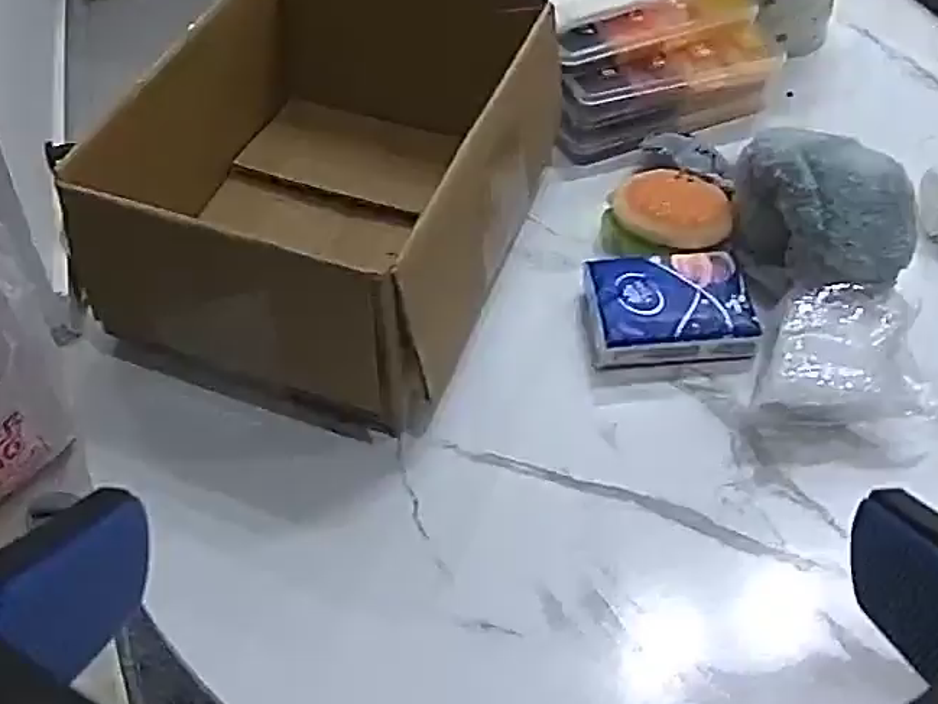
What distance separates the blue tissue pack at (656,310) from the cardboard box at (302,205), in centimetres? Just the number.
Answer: 19.1
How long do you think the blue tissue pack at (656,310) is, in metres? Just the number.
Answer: 0.076
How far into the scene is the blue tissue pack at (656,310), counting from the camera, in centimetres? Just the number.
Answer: 47.4
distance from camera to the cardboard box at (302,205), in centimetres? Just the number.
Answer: 54.5
